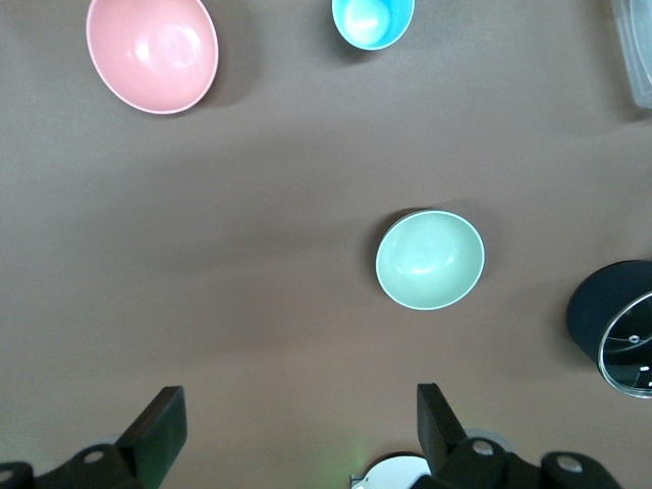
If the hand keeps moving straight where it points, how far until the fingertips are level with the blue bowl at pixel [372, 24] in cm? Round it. 31 centimeters along the approach axis.
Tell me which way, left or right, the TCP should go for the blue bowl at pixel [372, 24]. For the blue bowl at pixel [372, 24], it's right.
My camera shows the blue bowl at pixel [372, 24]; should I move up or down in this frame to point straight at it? Needs to go up.
